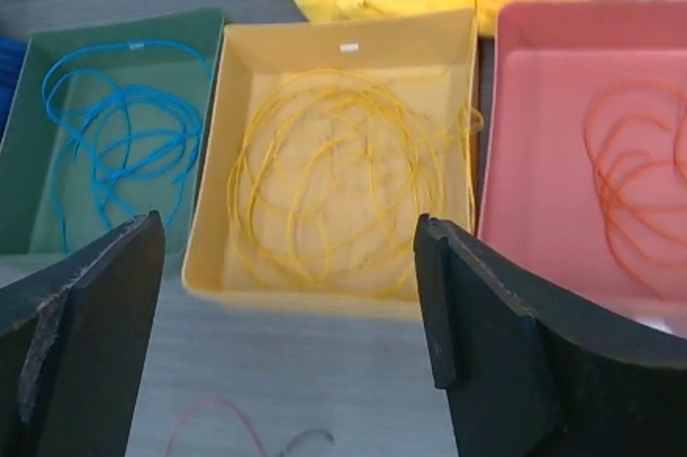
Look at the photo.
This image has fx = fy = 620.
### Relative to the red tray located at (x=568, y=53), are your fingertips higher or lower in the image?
lower

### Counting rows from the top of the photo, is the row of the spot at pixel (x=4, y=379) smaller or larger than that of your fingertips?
larger

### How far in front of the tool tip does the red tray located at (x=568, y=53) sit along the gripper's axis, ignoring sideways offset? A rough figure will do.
~26 cm

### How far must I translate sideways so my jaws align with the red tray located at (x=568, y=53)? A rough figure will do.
19 cm to the right

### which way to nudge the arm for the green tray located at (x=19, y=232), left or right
left

